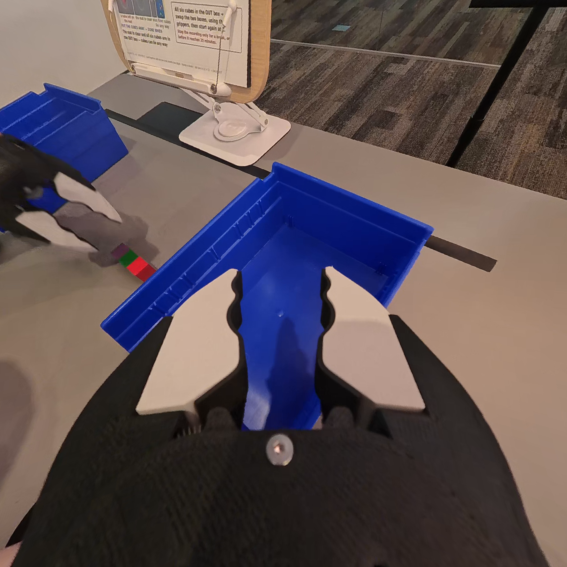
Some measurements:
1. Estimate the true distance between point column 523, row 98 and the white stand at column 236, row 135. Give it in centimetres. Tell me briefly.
Best guess: 219.2 cm.
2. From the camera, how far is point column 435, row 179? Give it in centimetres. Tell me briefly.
40.5 cm.
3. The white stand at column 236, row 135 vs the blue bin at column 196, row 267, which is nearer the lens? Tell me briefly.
The nearer one is the blue bin.
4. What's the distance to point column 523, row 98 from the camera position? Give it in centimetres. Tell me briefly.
157.6 cm, roughly.
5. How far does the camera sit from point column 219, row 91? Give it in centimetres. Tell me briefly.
Around 35.1 cm.
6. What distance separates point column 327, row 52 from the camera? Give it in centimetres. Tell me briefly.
The depth is 221.6 cm.
